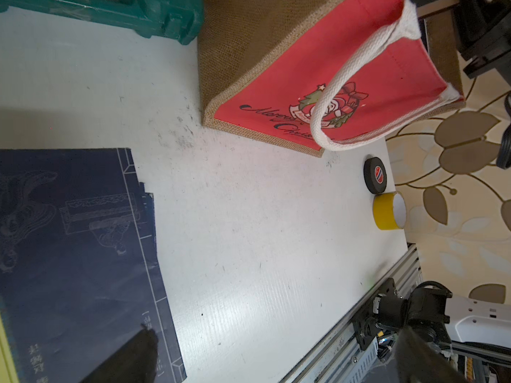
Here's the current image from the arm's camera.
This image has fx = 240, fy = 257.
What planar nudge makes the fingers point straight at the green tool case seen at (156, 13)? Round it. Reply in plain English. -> In its own frame, the gripper should go toward the green tool case by 13cm left and 14cm up.
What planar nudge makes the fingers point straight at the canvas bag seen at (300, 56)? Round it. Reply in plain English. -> In its own frame, the gripper should go toward the canvas bag by 2cm right and 10cm up.
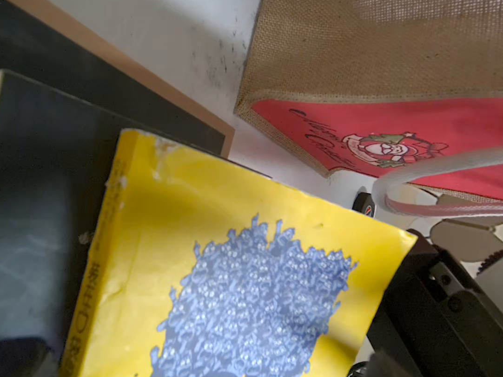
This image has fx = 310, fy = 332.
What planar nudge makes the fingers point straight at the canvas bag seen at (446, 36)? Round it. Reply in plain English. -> In its own frame, the gripper should go toward the canvas bag by 17cm right and 8cm up.
